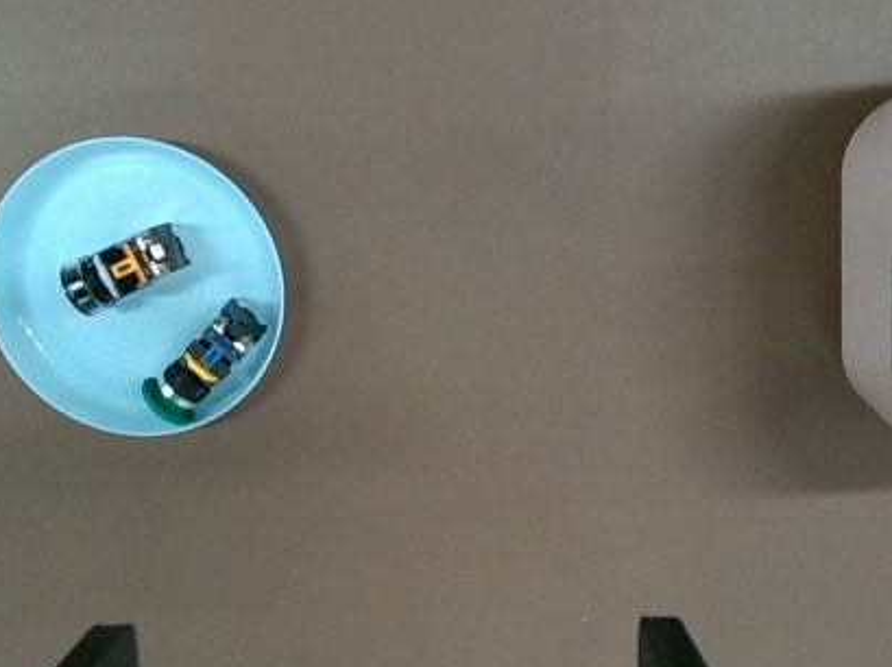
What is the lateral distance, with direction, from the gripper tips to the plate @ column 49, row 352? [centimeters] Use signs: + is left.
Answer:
+24.5
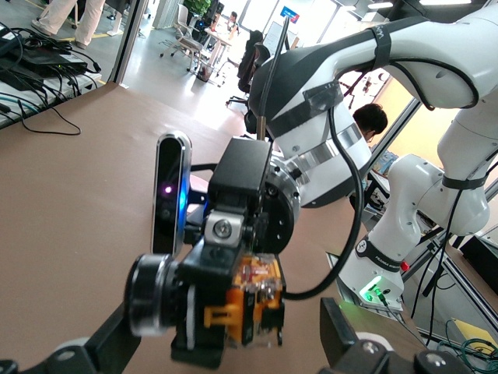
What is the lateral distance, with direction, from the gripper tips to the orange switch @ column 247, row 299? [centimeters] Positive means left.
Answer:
-0.9
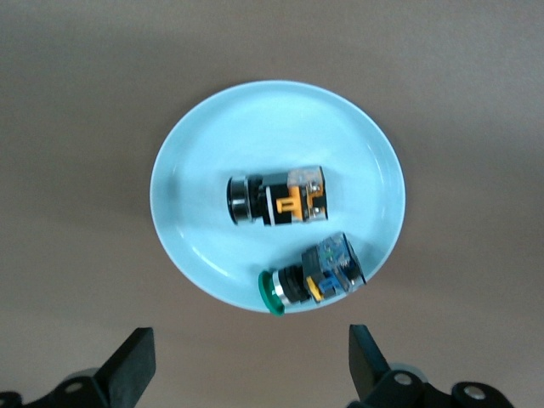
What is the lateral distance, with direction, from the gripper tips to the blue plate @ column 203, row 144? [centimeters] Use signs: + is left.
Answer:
+4.2
